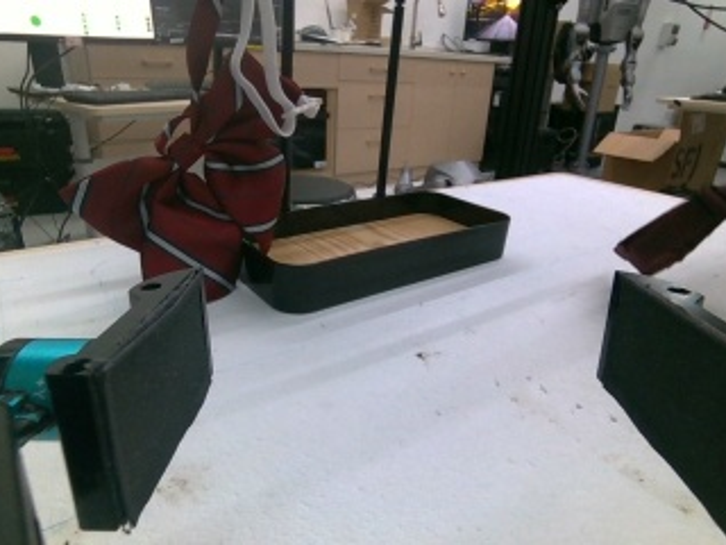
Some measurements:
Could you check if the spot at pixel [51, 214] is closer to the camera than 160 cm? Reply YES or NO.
NO

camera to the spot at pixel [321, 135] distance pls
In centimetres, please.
304.0 cm

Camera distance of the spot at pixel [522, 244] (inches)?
16.3 in

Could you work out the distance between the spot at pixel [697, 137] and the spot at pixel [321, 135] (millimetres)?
1949 mm

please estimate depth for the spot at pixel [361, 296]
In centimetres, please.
30.3 cm

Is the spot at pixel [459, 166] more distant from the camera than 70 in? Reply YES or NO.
YES

